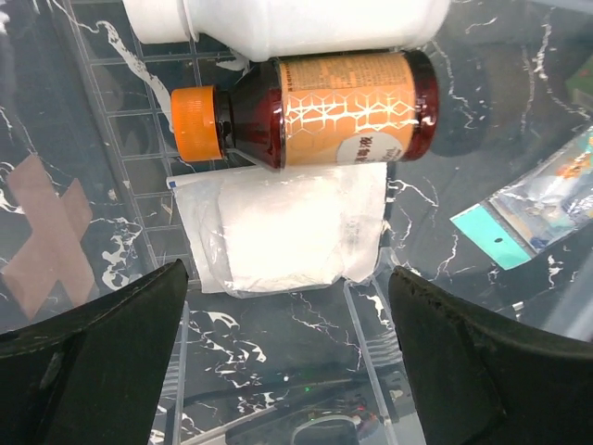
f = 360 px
Pick one: which is farther from the gripper's fingertips, the white bottle at (264, 30) or the teal packet at (544, 206)?
1: the teal packet 2: the white bottle
1
From the viewpoint of the camera, is the teal packet at (544, 206) to the right or left of the orange bottle at (355, 108)?
1: left 2: right
2
In the camera image, is the teal packet at (544, 206) up or down from the orange bottle at (355, 108)?
1: down 2: up
1
To be at the orange bottle at (355, 108), must the teal packet at (544, 206) go farther from the camera or closer to it?
1: farther 2: closer
2
